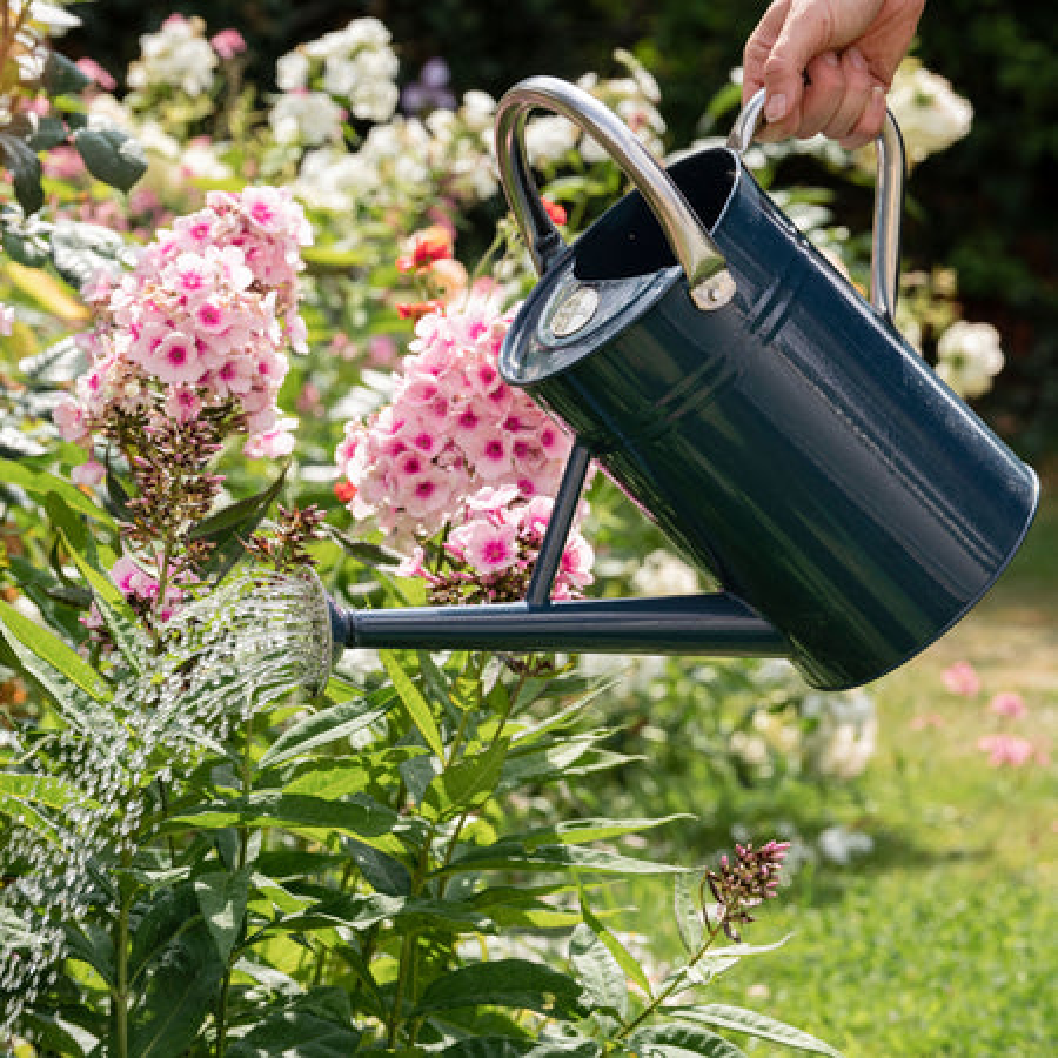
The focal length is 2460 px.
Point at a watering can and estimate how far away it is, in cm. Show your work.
Location: (734, 424)
Edges: (501, 99), (911, 657)
Size in pixels = √((911 − 501)² + (657 − 99)²) = 692 px
True size ≈ 39.9 cm
Depth = focal length × true size / size in pixels = 2460 × 39.9 / 692 = 141.8 cm
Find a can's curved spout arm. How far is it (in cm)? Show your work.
Location: (567, 626)
Edges: (332, 626), (784, 640)
Size in pixels = √((784 − 332)² + (640 − 626)²) = 452 px
True size ≈ 25.9 cm
Depth = focal length × true size / size in pixels = 2460 × 25.9 / 452 = 141.0 cm
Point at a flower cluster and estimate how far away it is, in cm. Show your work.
Location: (461, 459)
Edges: (424, 316), (499, 598)
Size in pixels = √((499 − 424)² + (598 − 316)²) = 292 px
True size ≈ 19.6 cm
Depth = focal length × true size / size in pixels = 2460 × 19.6 / 292 = 165.1 cm
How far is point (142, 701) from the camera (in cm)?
151.8
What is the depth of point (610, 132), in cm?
133.5
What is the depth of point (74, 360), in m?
1.89
